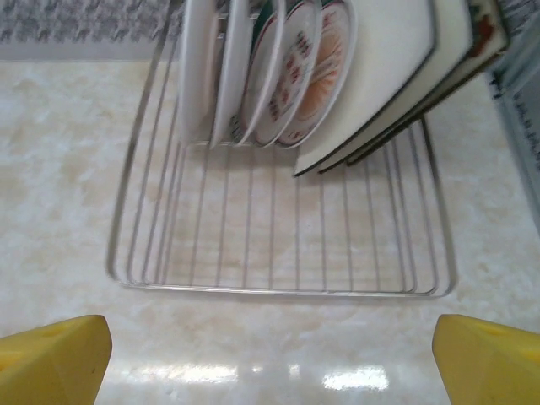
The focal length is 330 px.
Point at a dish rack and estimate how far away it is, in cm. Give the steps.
Position in the image: (218, 219)
Endpoints: (129, 142), (444, 206)
Apparent size = sqrt((444 - 129)^2 + (206 - 142)^2) = 321 px
Physical size ≈ 44.2 cm
Distance = focal length * physical size / apparent size = 330 * 44.2 / 321 = 45.4 cm
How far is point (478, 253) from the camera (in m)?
0.404
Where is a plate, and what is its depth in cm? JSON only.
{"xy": [302, 24], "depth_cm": 39.2}
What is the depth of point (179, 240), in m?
0.418
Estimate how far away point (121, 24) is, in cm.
49.0
